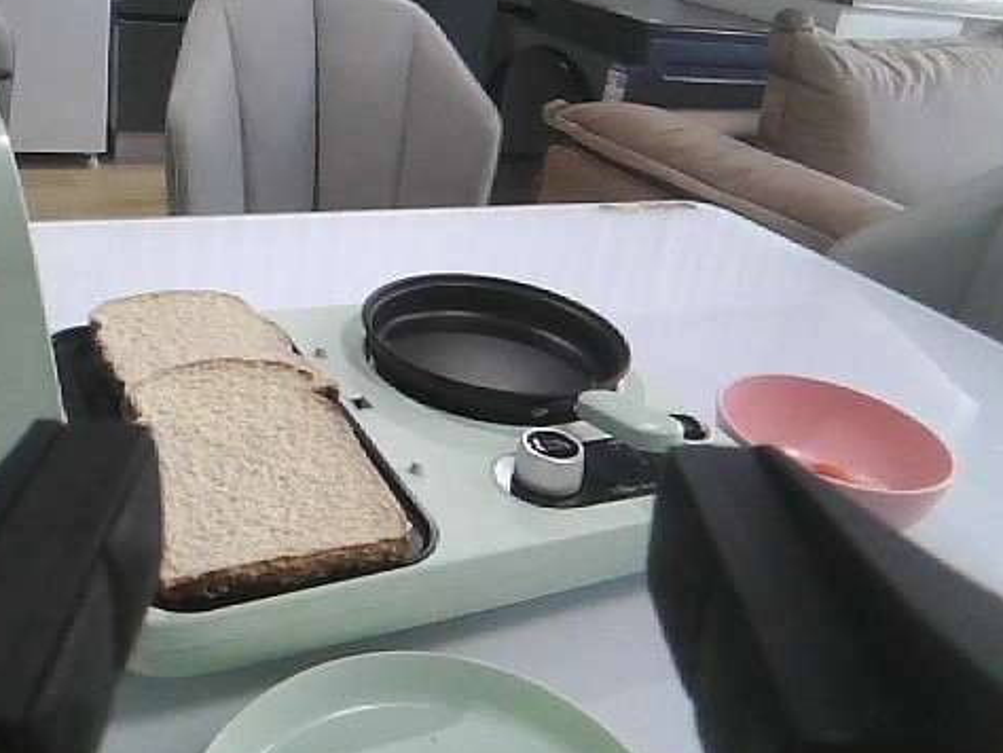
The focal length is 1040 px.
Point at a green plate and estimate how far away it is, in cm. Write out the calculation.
Pixel: (424, 737)
Opposite edges: (219, 731), (612, 731)
Size in the image = 612 − 219 = 393 px
True size ≈ 15.6 cm
Distance = focal length × true size / size in the image = 1040 × 15.6 / 393 = 41.3 cm
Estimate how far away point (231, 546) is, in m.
0.42
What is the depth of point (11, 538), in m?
0.09
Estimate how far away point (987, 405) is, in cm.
82.1
